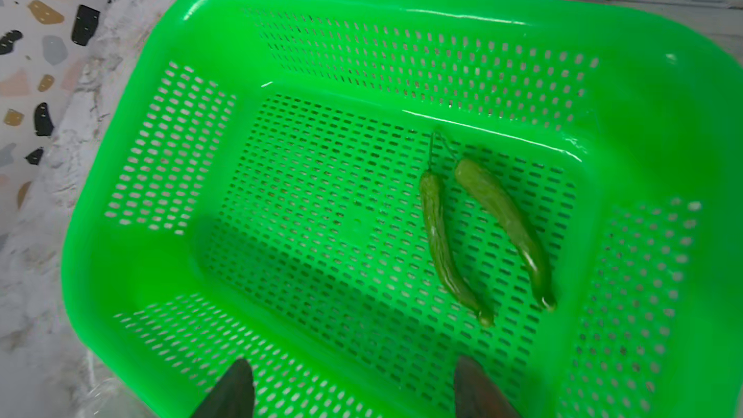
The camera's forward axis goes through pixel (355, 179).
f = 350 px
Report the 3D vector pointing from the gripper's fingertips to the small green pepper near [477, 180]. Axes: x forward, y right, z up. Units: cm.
(15.1, 8.6, 4.9)

